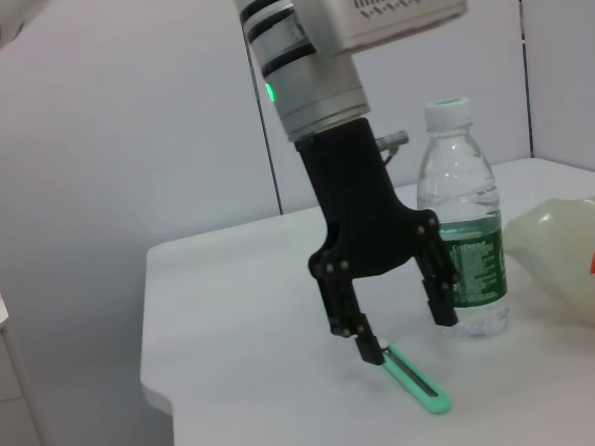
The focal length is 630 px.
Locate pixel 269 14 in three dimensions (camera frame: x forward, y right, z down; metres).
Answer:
(0.357, -0.015, -0.117)

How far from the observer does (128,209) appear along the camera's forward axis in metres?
0.886

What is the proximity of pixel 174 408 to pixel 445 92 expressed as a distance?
0.647 metres

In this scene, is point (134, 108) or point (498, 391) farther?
point (134, 108)

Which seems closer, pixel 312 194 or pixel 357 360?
pixel 357 360

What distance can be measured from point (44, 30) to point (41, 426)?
939 mm

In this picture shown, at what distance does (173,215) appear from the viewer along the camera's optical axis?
0.902 m

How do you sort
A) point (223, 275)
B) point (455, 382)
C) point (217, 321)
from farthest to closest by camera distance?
point (223, 275) > point (217, 321) > point (455, 382)

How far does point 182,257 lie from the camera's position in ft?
2.665

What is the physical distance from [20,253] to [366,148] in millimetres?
653

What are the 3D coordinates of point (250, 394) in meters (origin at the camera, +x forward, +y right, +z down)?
(0.462, -0.034, 0.124)

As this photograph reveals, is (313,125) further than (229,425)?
No

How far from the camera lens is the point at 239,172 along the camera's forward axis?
0.906 metres

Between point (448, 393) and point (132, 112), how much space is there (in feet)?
1.975

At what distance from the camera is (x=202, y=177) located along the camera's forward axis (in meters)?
0.898

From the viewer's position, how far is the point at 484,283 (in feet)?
1.507

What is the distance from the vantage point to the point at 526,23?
0.914 m

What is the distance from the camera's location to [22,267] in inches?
34.59

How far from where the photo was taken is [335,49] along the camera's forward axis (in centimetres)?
32.9

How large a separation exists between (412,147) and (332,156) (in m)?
0.597

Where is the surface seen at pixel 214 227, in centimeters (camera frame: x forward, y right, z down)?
(92.0, -12.0, 0.7)

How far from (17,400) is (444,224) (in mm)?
1223

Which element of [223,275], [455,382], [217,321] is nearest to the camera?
[455,382]
